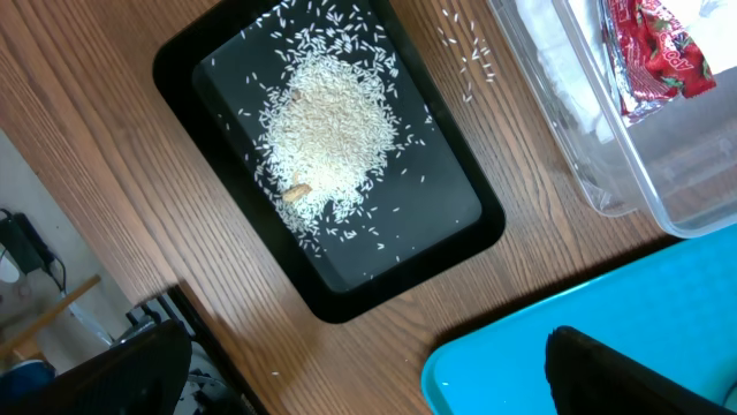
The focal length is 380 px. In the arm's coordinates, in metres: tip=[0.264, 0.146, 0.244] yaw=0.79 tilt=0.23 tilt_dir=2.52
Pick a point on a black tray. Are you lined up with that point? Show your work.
Black tray: pixel (462, 231)
Where the gripper would land: (380, 183)
Offset right in the image ≈ 0.077 m
Offset up in the image ≈ -0.043 m
Image right, in the arm's axes = (cos(yaw), sin(yaw)) = (cos(0.79), sin(0.79)) = (0.704, 0.710)
Image up, in the arm's axes = (-sin(yaw), cos(yaw)) = (-0.710, 0.704)
Move = offset right * image right + offset up * image up = 0.077 * (0.704, 0.710) + (-0.043) * (-0.710, 0.704) = (0.085, 0.024) m
Target = tip + move = (0.264, 0.146) + (0.085, 0.024) = (0.349, 0.170) m
Length of the move = sqrt(0.085^2 + 0.024^2) = 0.088 m
Lined up (within 0.02 m)? 0.088 >= 0.02, so no
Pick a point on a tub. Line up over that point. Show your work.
Tub: pixel (645, 173)
Where the gripper would land: (380, 183)
Offset right in the image ≈ 0.166 m
Offset up in the image ≈ 0.025 m
Image right, in the arm's axes = (cos(yaw), sin(yaw)) = (cos(0.79), sin(0.79)) = (0.704, 0.710)
Image up, in the arm's axes = (-sin(yaw), cos(yaw)) = (-0.710, 0.704)
Move = offset right * image right + offset up * image up = 0.166 * (0.704, 0.710) + 0.025 * (-0.710, 0.704) = (0.099, 0.135) m
Target = tip + move = (0.264, 0.146) + (0.099, 0.135) = (0.363, 0.281) m
Length of the move = sqrt(0.099^2 + 0.135^2) = 0.167 m
Lined up before the move (within 0.02 m)? 0.167 >= 0.02, so no
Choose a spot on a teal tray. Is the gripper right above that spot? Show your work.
Teal tray: pixel (506, 357)
Where the gripper would land: (380, 183)
Offset right in the image ≈ 0.129 m
Offset up in the image ≈ -0.175 m
Image right, in the arm's axes = (cos(yaw), sin(yaw)) = (cos(0.79), sin(0.79)) = (0.704, 0.710)
Image up, in the arm's axes = (-sin(yaw), cos(yaw)) = (-0.710, 0.704)
Move = offset right * image right + offset up * image up = 0.129 * (0.704, 0.710) + (-0.175) * (-0.710, 0.704) = (0.215, -0.032) m
Target = tip + move = (0.264, 0.146) + (0.215, -0.032) = (0.479, 0.114) m
Length of the move = sqrt(0.215^2 + (-0.032)^2) = 0.217 m
Lined up (within 0.02 m)? 0.217 >= 0.02, so no
